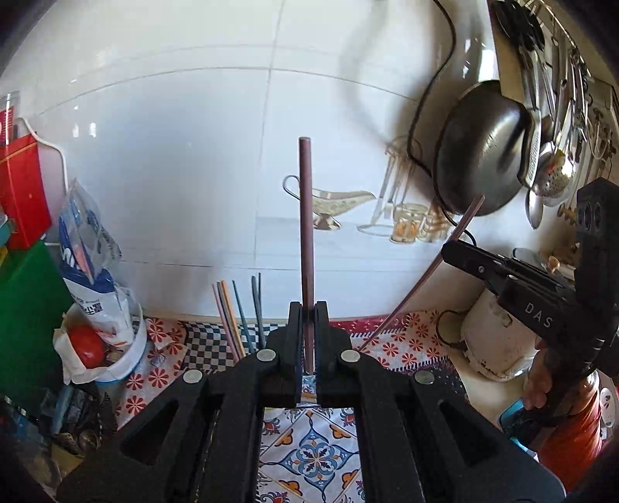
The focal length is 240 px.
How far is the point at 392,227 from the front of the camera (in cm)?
36.8

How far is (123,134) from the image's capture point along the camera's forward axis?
0.22 metres

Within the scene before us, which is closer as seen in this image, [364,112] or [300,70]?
[300,70]

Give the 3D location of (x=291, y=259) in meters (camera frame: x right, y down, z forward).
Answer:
(-0.028, 0.016, 0.376)

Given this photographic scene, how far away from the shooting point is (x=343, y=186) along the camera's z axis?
31.6 centimetres

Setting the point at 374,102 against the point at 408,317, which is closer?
the point at 374,102

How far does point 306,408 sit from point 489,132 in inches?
19.75

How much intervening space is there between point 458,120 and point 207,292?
468 millimetres

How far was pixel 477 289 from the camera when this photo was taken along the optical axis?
520 millimetres

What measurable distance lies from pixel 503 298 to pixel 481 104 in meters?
0.24

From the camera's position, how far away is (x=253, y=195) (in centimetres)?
30.5

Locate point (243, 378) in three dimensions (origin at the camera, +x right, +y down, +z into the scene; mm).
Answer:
(-21, 41, 66)

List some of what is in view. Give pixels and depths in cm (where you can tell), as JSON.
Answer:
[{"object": "hanging wok", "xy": [479, 147], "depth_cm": 22.3}, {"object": "white tiled wall", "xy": [173, 155], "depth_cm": 25.3}, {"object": "patterned cloth", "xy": [313, 456]}, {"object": "dark chopstick", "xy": [306, 217], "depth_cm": 13.2}]

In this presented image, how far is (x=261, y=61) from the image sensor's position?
0.676ft

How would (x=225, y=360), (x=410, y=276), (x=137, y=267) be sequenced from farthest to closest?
(x=410, y=276) > (x=225, y=360) > (x=137, y=267)

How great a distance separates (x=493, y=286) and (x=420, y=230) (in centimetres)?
27.0

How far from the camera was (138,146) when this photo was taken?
0.23m

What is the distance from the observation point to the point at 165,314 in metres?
0.40
